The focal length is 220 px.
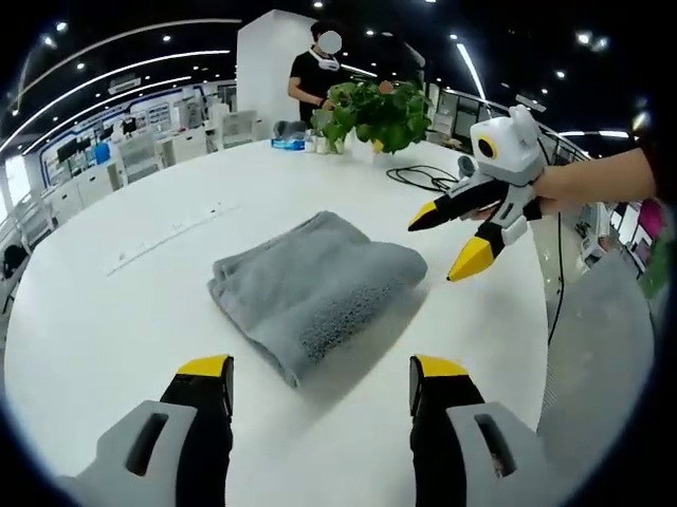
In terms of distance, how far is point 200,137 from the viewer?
1.945 m

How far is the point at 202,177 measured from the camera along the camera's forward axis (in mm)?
545

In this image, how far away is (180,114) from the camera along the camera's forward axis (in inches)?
84.08

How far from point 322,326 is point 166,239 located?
31.9 cm

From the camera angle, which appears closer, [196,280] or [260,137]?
[196,280]

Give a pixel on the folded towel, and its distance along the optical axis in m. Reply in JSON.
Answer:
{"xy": [309, 287], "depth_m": 0.206}

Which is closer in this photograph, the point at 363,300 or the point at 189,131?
the point at 363,300

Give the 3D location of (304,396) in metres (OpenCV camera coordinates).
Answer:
(-0.022, 0.114, 0.157)

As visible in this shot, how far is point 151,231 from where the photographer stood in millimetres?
325

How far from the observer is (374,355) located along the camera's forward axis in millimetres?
191

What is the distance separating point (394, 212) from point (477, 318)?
257 mm

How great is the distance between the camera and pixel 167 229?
1.087 feet

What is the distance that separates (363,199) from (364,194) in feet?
0.082

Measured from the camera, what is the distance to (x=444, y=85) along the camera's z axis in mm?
4162

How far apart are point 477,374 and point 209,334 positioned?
10.75 inches

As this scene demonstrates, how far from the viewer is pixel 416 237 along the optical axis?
0.353 metres

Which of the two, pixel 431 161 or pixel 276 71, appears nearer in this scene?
pixel 431 161

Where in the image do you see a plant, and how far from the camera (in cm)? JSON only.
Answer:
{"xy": [379, 112], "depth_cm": 53.8}

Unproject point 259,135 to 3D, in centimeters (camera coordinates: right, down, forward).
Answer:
(-98.7, -167.2, 265.9)
